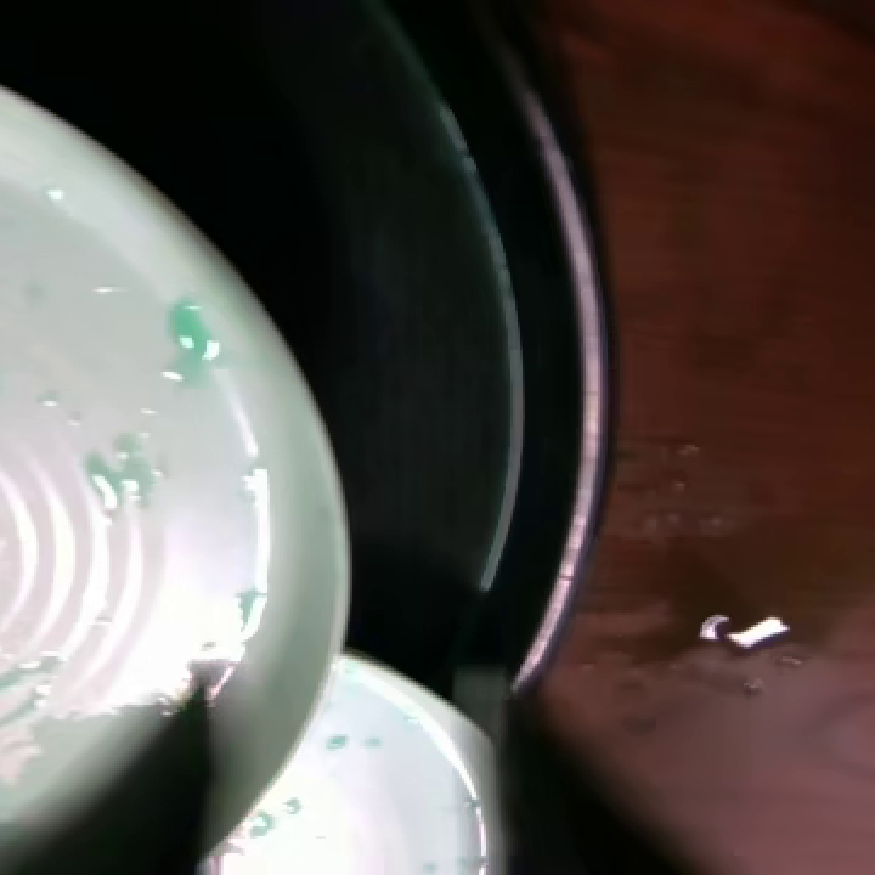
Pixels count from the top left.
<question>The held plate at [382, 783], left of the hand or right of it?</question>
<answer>right</answer>
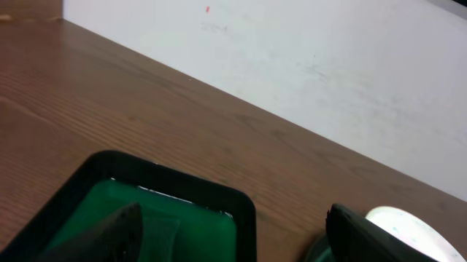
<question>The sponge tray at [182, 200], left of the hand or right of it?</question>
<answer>left</answer>
